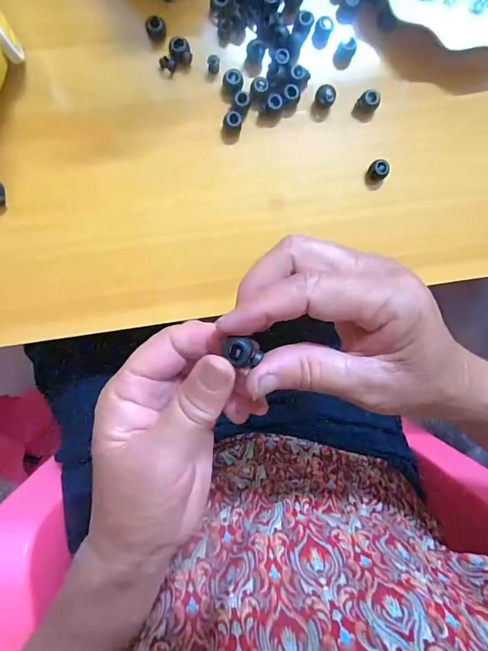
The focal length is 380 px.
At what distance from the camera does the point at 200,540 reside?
0.934 ft

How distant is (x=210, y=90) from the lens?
0.30 m

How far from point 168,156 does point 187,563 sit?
0.31 meters

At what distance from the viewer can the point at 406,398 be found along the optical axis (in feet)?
0.57

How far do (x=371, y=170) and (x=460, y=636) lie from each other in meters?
0.31

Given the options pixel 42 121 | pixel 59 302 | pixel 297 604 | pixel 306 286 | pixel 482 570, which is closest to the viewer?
pixel 306 286

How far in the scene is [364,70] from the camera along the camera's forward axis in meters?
0.31

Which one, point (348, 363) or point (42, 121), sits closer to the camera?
point (348, 363)

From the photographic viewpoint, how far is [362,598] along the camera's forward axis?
0.22m

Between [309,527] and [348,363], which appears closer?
[348,363]

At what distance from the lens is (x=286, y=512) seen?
0.965ft

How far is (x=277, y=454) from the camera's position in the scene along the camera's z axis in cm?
35.8

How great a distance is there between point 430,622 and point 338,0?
0.44 metres

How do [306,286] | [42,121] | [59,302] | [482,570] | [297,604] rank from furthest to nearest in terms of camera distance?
[59,302], [42,121], [482,570], [297,604], [306,286]

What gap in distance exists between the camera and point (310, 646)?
208mm

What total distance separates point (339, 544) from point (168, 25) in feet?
1.33

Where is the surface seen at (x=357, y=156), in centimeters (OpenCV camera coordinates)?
(9.4, -14.0, 31.8)

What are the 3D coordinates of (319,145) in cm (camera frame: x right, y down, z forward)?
(6.1, -14.7, 31.3)

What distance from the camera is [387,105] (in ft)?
1.03

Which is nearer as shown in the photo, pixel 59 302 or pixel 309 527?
pixel 309 527

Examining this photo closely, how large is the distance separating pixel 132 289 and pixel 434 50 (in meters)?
0.32

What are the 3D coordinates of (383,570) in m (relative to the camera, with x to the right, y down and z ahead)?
(0.088, 0.154, 0.241)

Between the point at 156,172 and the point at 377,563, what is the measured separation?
12.94 inches
